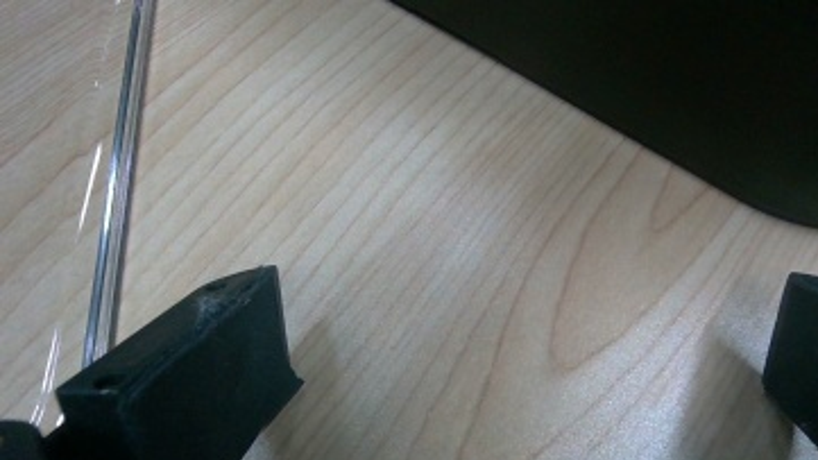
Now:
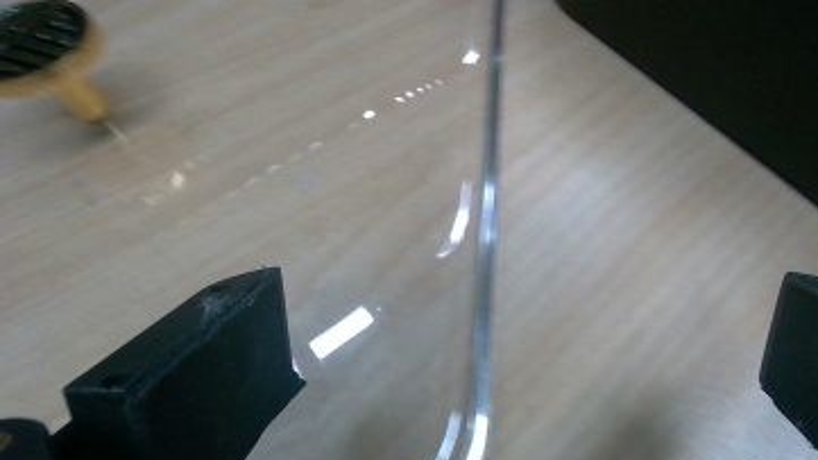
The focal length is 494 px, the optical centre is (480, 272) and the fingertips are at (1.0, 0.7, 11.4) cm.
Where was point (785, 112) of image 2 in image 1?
out of view
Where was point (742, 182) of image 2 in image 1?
[434, 62]
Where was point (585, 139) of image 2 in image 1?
[255, 46]
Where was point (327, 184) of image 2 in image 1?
out of view
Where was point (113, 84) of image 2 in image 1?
out of view
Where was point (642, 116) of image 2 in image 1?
[322, 12]
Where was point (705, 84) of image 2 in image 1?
out of view
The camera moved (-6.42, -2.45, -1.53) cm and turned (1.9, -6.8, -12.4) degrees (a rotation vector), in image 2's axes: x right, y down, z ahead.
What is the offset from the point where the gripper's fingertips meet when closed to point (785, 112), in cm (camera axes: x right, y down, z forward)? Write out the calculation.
In image 1: out of view, so can't triangulate
Estimated depth ≈ 13.5 cm
Right of the camera = (x - centre x) · depth / focal length = (785 - 480) · 13.5 / 494 = 8.3 cm
Down from the camera = (y - centre y) · depth / focal length = (112 - 272) · 13.5 / 494 = -4.4 cm
Offset = (right, down, depth) - fingertips = (8.3, -4.4, 13.5) - (1.0, 0.7, 11.4) = (7.3, -5.1, 2.1) cm
Would the fingertips close on that exact spot? no
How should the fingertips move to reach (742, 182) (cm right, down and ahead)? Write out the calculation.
In image 1: (434, 62)
Lens distortion: small
With the camera's turn undone = (434, 62) rotated by (-1.9, 6.8, 12.4) degrees = (536, 82)
Shift in x = 536 - 742 = -206 px
Pixels from centre = 536 - 480 = 56 px
Depth = (focal length · move right - pixels from centre · move ahead) / shift = (494 · (-6.42) - 56 · (-1.53)) / (-206) = (-3171.48 - (-85.68)) / (-206) = -3085.8 / (-206) = 15.0 cm
Right of the camera = (x - centre x) · depth / focal length = (742 - 480) · 15.0 / 494 = 8.0 cm
Down from the camera = (y - centre y) · depth / focal length = (182 - 272) · 15.0 / 494 = -2.7 cm
Offset = (right, down, depth) - fingertips = (8.0, -2.7, 15.0) - (1.0, 0.7, 11.4) = (7.0, -3.4, 3.6) cm
Would the fingertips close on that exact spot? no
